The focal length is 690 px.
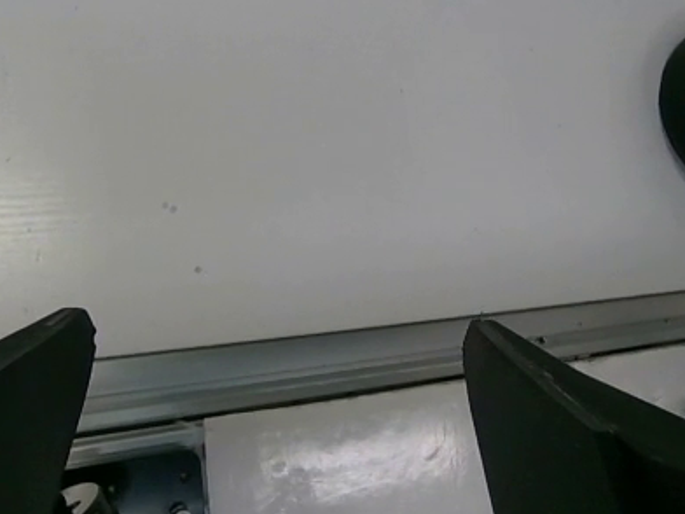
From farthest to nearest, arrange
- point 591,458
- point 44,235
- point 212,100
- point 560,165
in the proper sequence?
1. point 560,165
2. point 212,100
3. point 44,235
4. point 591,458

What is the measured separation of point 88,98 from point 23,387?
30.9 cm

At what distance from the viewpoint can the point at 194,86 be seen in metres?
0.41

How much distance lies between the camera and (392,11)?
18.72 inches

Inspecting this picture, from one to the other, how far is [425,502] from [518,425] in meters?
0.37

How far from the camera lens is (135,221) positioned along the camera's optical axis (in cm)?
39.1

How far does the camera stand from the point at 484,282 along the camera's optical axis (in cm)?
49.4

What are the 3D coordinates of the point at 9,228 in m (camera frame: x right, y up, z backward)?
(-0.181, 0.016, -0.362)

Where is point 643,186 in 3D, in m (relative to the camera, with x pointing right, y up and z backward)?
(0.243, 0.057, -0.567)

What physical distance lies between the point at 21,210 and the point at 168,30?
138 millimetres

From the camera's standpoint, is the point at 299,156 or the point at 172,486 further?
the point at 299,156

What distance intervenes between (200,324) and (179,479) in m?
0.09

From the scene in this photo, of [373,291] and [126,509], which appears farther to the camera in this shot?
[373,291]

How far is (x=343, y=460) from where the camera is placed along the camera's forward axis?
1.417ft

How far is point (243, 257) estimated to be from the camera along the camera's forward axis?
0.42m

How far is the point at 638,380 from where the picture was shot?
53.9 cm

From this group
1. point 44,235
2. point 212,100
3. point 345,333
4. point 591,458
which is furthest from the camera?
point 345,333

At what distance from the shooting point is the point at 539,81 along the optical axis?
0.53 meters

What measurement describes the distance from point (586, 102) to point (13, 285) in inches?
17.13

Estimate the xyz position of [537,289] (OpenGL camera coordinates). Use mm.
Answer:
(142, -24, -513)

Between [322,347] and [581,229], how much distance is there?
0.23m

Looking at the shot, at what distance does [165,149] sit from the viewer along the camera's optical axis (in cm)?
40.2

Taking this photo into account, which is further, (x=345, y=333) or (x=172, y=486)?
(x=345, y=333)
